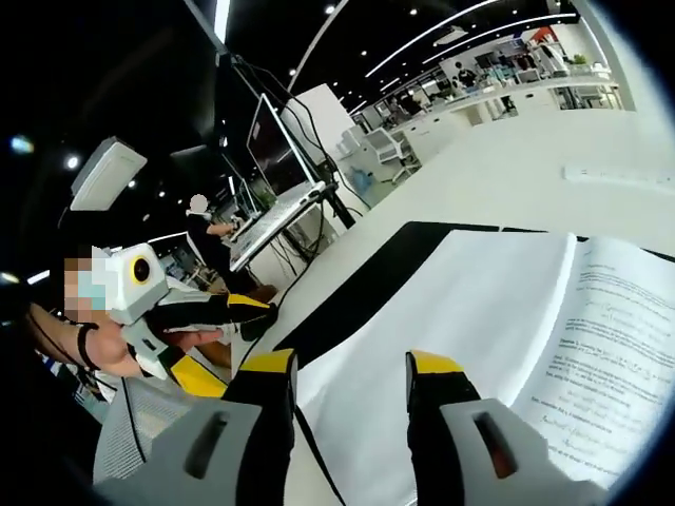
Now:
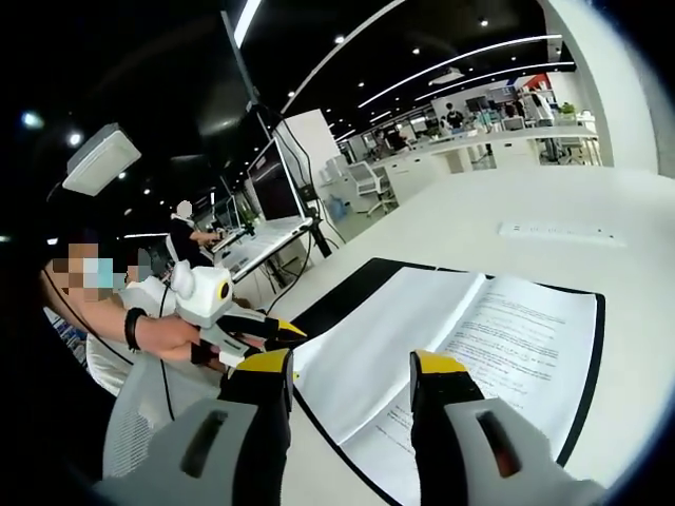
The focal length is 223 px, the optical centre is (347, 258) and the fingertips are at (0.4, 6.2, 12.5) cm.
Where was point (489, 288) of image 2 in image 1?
[589, 256]
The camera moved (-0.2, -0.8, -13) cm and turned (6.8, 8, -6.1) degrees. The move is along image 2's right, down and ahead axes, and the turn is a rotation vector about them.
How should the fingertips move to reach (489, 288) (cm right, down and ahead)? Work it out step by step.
Match in image 1: (589, 256)
Lens distortion: too large to triangulate
Depth by eye ≈ 26.1 cm
Right of the camera ≈ 19.7 cm
Down from the camera ≈ 4.1 cm
From the fingertips = (right, down, depth) - fingertips = (19.7, 4.1, 26.1) - (0.4, 6.2, 12.5) = (19.3, -2.1, 13.6) cm
Between the fingers? no
